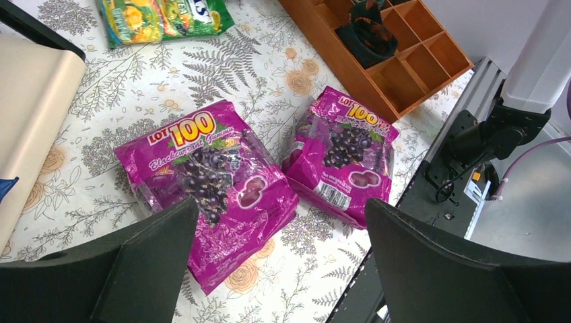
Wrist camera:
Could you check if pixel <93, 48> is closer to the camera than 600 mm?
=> yes
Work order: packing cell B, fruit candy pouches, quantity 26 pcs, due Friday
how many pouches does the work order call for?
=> 26 pcs
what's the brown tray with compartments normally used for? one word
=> organizing
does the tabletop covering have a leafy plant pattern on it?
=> Yes, the covering is printed with leaves and plants.
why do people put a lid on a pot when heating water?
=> The lid keeps heat in, so the water boils faster.
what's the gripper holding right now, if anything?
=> nothing, it's empty
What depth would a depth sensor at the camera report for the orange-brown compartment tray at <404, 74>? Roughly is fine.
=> 485 mm
